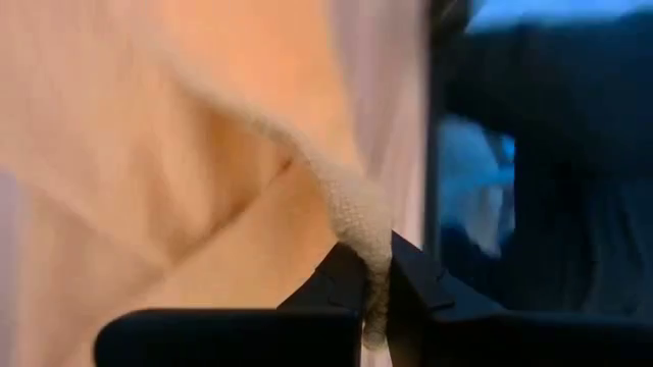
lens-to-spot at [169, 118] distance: 23 centimetres
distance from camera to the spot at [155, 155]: 23 centimetres
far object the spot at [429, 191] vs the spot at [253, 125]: The spot at [429, 191]
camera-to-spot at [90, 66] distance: 23 centimetres
